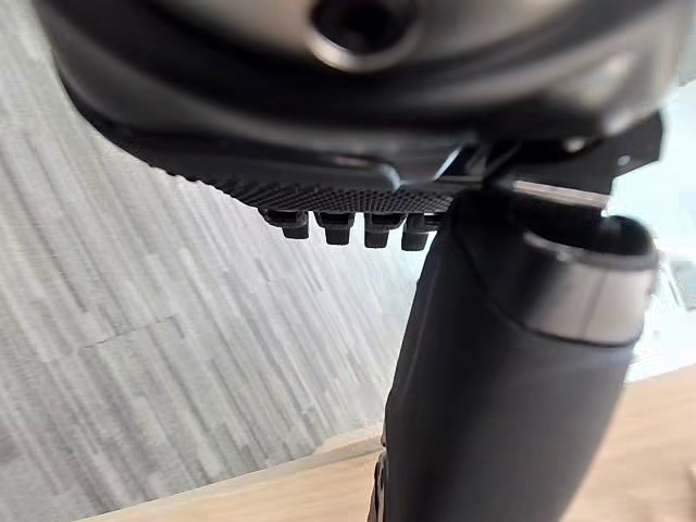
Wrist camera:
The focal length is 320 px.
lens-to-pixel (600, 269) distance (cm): 3.9
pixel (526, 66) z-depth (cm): 3.7
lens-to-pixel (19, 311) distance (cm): 57.9
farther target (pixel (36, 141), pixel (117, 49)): pixel (36, 141)
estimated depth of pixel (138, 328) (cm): 75.9
